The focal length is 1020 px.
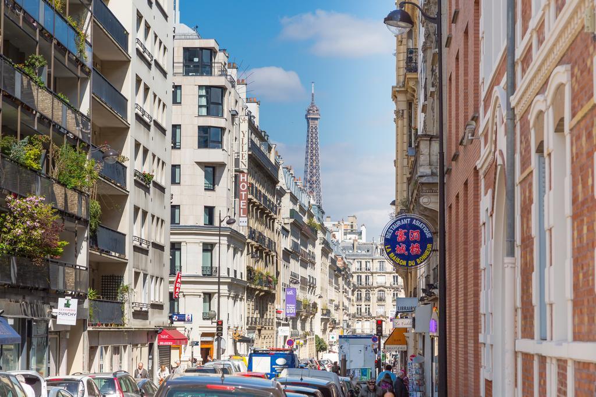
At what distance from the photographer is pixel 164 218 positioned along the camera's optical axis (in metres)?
52.1

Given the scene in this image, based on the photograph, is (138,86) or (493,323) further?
(138,86)

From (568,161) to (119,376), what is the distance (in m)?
17.0

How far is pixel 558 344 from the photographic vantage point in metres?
8.92

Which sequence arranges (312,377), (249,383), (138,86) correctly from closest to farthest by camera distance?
(249,383)
(312,377)
(138,86)

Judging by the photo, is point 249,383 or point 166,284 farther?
point 166,284

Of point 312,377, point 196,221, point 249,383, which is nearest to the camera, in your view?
point 249,383

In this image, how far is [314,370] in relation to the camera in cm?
1864

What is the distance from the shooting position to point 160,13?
50594 millimetres

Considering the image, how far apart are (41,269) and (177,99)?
39.8m

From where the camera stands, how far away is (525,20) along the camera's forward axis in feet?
37.7

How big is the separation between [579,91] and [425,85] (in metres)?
31.3

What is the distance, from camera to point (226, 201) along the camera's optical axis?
70.9 meters

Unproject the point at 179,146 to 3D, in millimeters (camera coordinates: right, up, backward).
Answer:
(-8101, 3543, -70062)

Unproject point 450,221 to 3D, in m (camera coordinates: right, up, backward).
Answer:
(3.70, -0.57, -24.92)

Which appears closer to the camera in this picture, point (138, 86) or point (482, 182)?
point (482, 182)

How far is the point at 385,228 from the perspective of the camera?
26.8 metres

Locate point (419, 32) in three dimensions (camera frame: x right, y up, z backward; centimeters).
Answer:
(581, 794, -4903)

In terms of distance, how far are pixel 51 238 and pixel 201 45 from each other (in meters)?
42.9

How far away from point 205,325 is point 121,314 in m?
26.2

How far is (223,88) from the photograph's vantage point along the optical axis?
231ft

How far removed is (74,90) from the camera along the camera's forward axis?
122 feet

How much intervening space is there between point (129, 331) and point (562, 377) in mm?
36912
